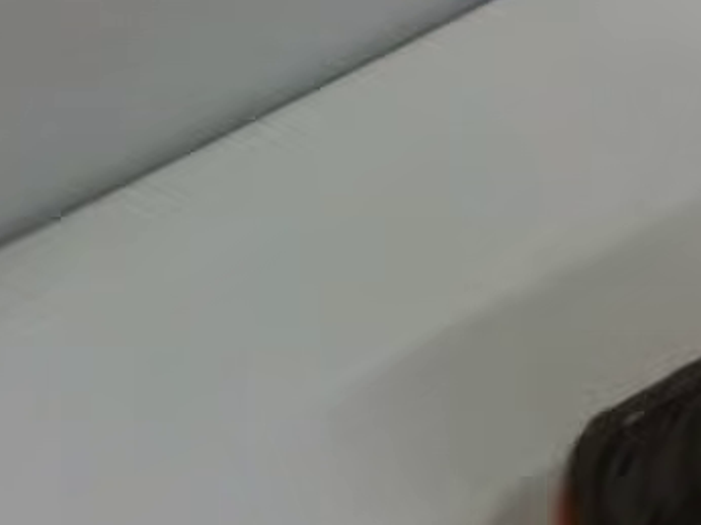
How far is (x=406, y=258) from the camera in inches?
25.35

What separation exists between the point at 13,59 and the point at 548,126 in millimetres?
283

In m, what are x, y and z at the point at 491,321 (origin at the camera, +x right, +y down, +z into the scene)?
(0.071, 0.030, 0.627)

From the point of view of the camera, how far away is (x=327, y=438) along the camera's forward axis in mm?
601

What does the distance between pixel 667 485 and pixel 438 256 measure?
0.19 m

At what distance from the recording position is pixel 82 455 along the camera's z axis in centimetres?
59.7

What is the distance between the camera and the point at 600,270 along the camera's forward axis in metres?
0.64

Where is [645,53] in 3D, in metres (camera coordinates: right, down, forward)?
(0.163, -0.115, 0.698)

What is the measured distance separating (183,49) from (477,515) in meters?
0.27

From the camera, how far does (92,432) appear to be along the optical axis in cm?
60.2

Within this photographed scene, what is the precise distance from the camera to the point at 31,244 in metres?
0.65

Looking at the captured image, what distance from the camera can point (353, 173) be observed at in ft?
2.19

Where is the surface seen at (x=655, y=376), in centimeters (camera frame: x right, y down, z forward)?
(14.9, 5.6, 60.8)

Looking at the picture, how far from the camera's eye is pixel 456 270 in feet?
2.10

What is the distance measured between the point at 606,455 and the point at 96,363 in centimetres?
27.4

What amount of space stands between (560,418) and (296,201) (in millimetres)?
179

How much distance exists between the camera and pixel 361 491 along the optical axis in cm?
58.9

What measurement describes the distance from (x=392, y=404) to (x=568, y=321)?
0.10 meters
